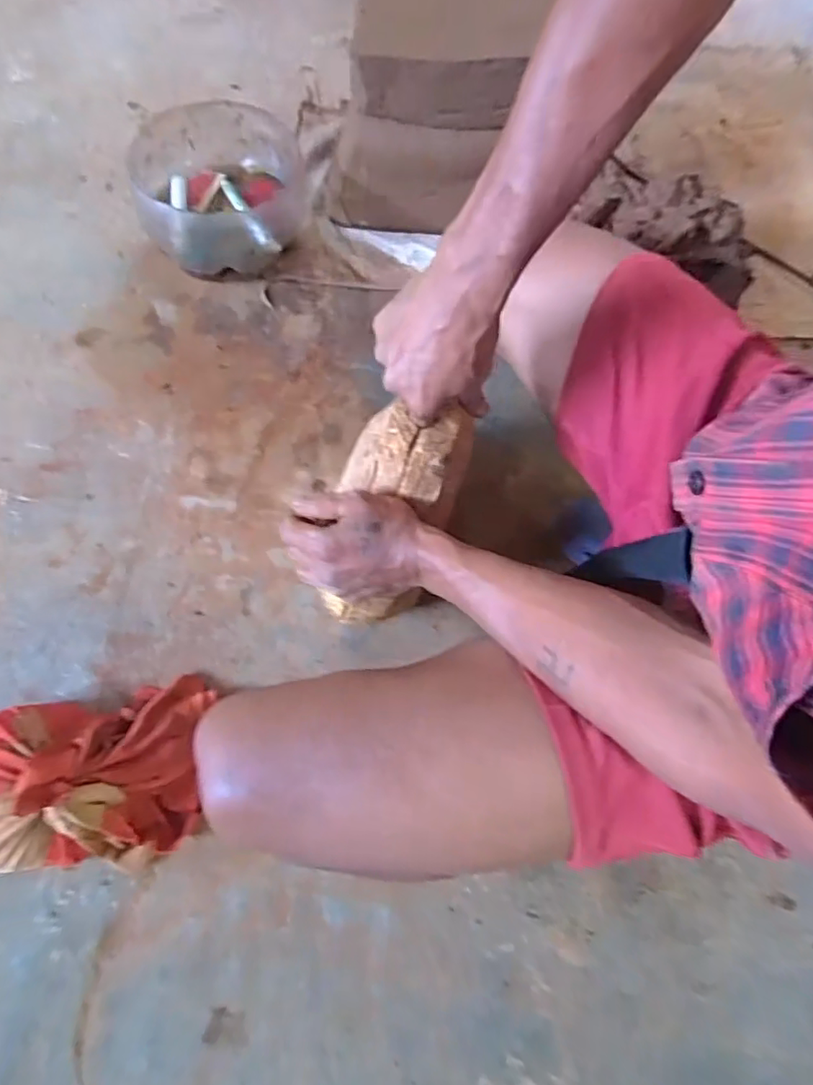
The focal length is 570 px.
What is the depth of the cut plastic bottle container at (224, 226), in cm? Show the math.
Edges: (130, 188), (307, 188)
Physical size ≈ 26.6 cm
Apparent size = 307 − 130 = 177 px
Depth = focal length × physical size ÷ apparent size = 570 × 26.6 ÷ 177 = 85.7 cm
